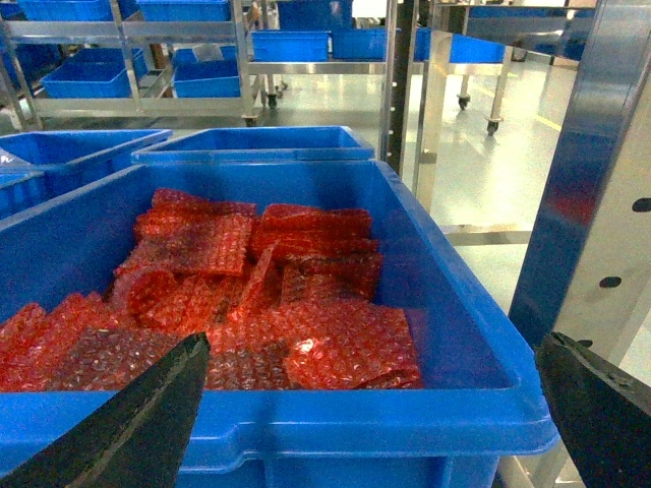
1. how about the deep bin near x=439, y=436, up or down from the gripper's centerline in the gripper cam?
Down.
2. How far ahead of the fingertips is the deep bin near x=439, y=436, measured along the gripper's pointing direction?
Around 0.011 m.
3. Horizontal alignment with the deep bin near x=439, y=436 requires moving which way, left or right?
Right.
